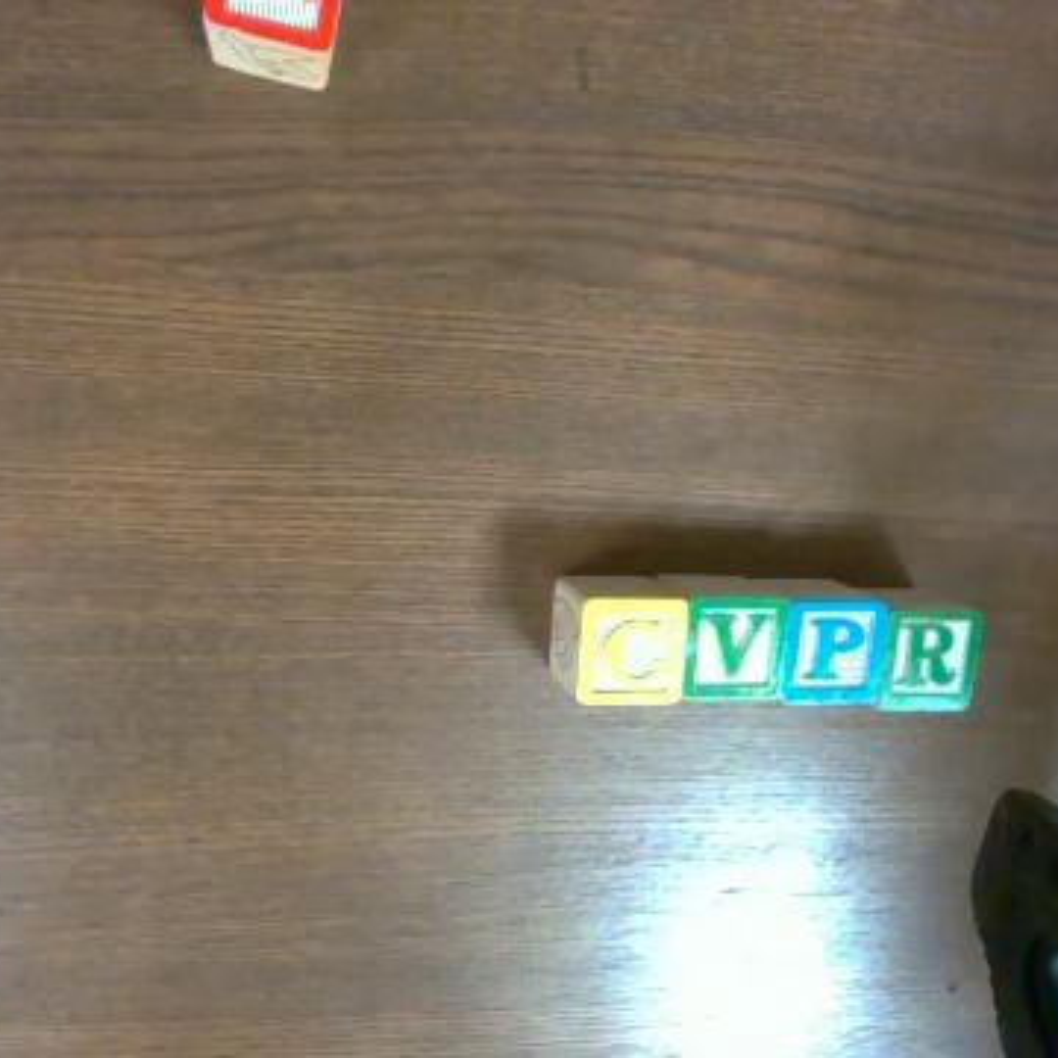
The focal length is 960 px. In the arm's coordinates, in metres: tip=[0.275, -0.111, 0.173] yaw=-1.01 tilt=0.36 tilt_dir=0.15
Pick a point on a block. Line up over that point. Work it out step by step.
Block: at (292, 45)
Where the gripper would land: (350, 566)
Error right in the picture ≈ -0.016 m
Error up in the picture ≈ 0.131 m
Picture right, in the arm's axes = (cos(yaw), sin(yaw)) = (cos(-1.01), sin(-1.01)) = (0.532, -0.847)
Picture up, in the arm's axes = (-sin(yaw), cos(yaw)) = (0.847, 0.532)
Move = error right · picture right + error up · picture up = -0.016 · (0.532, -0.847) + 0.131 · (0.847, 0.532) = (0.102, 0.083) m
New position = tip + move = (0.275, -0.111) + (0.102, 0.083) = (0.377, -0.028) m
Length of the move = √(0.102² + 0.083²) = 0.132 m
Lined up already (within 0.02 m)? 0.132 ≥ 0.02, so no
